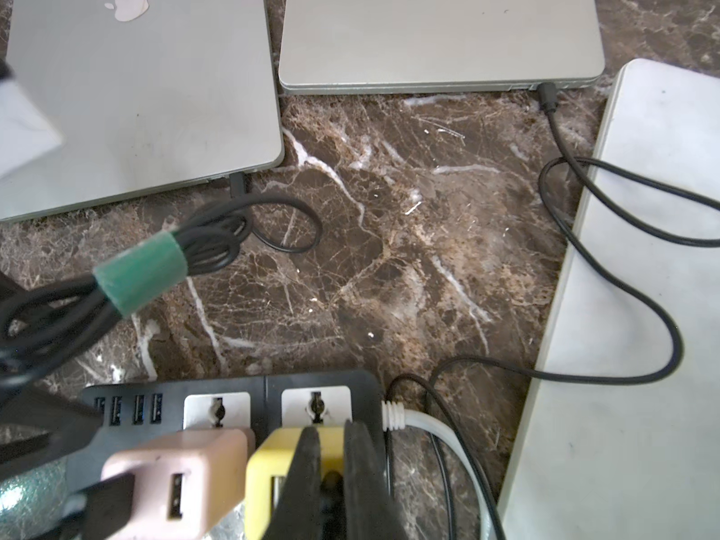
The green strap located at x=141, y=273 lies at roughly 3.0 in from the camera.
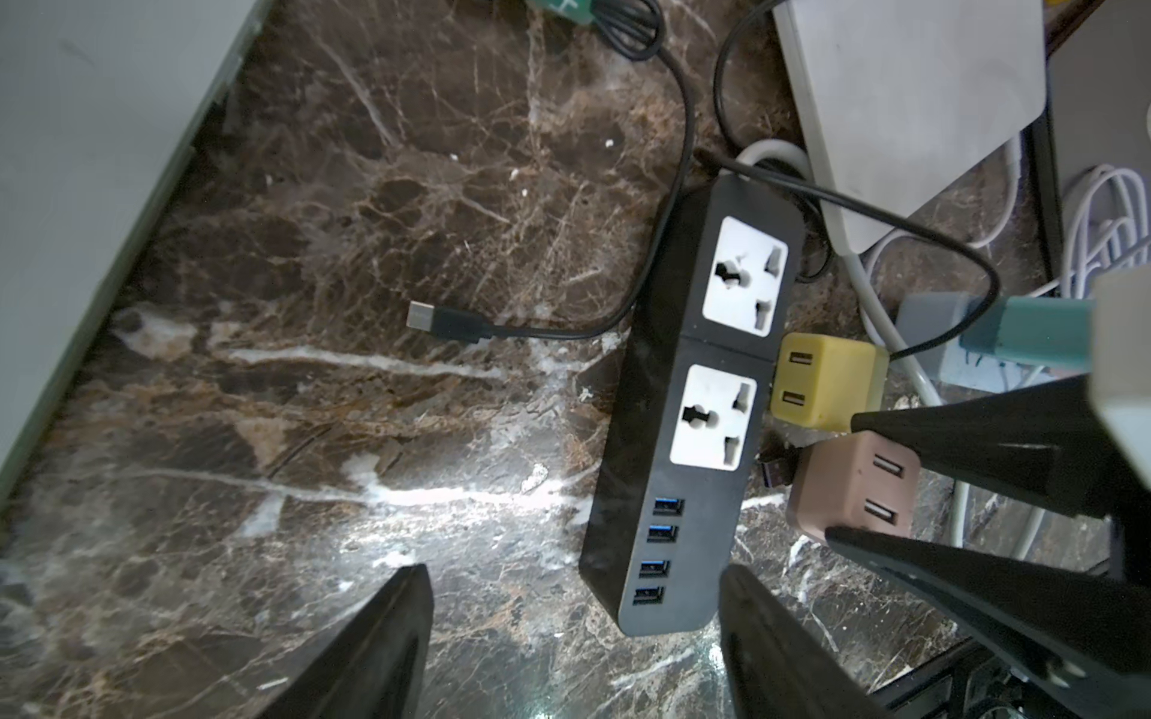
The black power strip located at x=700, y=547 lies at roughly 6.0 in from the camera.
